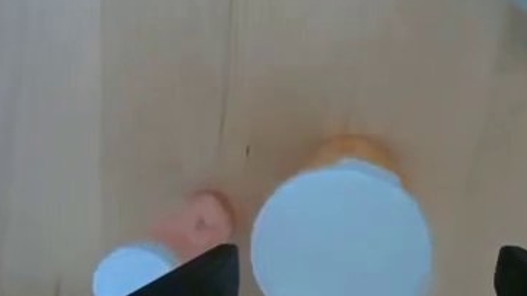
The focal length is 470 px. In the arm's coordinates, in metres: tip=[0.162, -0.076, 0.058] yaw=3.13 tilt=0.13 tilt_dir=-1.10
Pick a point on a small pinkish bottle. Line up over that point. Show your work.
Small pinkish bottle: pixel (147, 266)
Spot straight below the gripper: (367, 260)
Error right in the picture ≈ -0.059 m
Error up in the picture ≈ -0.005 m
Picture right, in the arm's axes = (cos(yaw), sin(yaw)) = (cos(3.13), sin(3.13)) = (-1.000, 0.012)
Picture up, in the arm's axes = (-sin(yaw), cos(yaw)) = (-0.012, -1.000)
Move = error right × picture right + error up × picture up = -0.059 × (-1.000, 0.012) + (-0.005) × (-0.012, -1.000) = (0.059, 0.004) m
New position = tip + move = (0.162, -0.076) + (0.059, 0.004) = (0.221, -0.072) m
Length of the move = √(0.059² + 0.004²) = 0.059 m
Lined up before the move (within 0.02 m)? 0.059 ≥ 0.02, so no
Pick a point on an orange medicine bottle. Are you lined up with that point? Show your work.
Orange medicine bottle: pixel (340, 247)
Spot straight below the gripper: (367, 260)
Error right in the picture ≈ -0.006 m
Error up in the picture ≈ 0.004 m
Picture right, in the arm's axes = (cos(yaw), sin(yaw)) = (cos(3.13), sin(3.13)) = (-1.000, 0.012)
Picture up, in the arm's axes = (-sin(yaw), cos(yaw)) = (-0.012, -1.000)
Move = error right × picture right + error up × picture up = -0.006 × (-1.000, 0.012) + 0.004 × (-0.012, -1.000) = (0.006, -0.004) m
New position = tip + move = (0.162, -0.076) + (0.006, -0.004) = (0.168, -0.080) m
Length of the move = √(0.006² + (-0.004)²) = 0.007 m
Lined up (within 0.02 m)? 0.007 < 0.02, so yes
